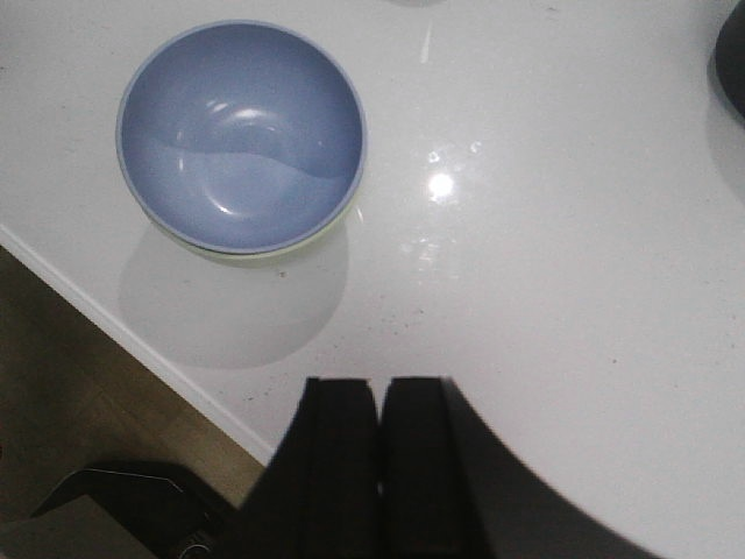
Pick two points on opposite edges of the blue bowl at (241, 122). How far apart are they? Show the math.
Real size: about 13.4 cm
Edge pixels: (116, 138), (363, 138)
Size in the image = 363 - 116 = 247 px
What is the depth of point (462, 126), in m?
0.413
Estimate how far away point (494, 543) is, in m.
0.070
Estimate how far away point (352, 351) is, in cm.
34.5
